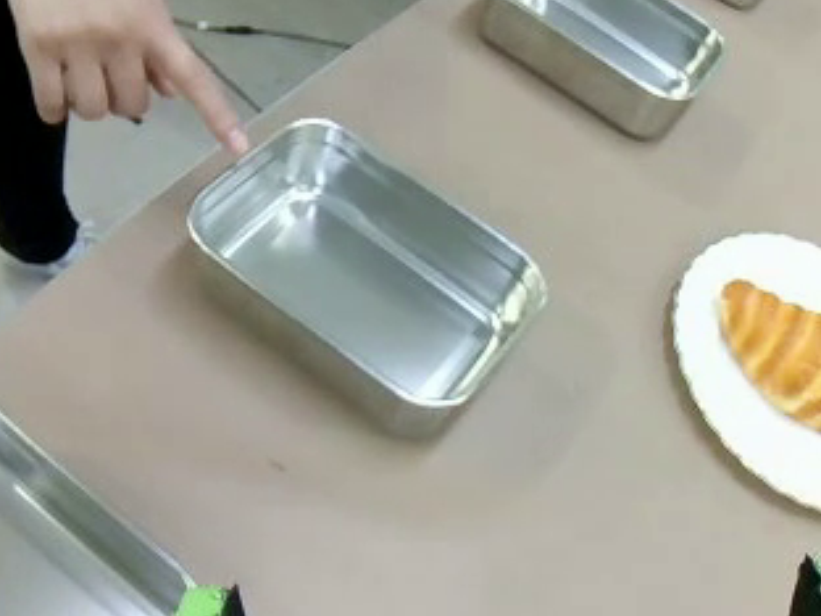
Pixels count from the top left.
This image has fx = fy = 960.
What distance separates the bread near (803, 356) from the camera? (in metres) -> ~0.60 m
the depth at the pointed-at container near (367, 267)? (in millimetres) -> ~577 mm
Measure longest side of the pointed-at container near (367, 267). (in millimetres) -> ~188 mm
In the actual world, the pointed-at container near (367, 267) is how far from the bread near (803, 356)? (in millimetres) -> ~287 mm
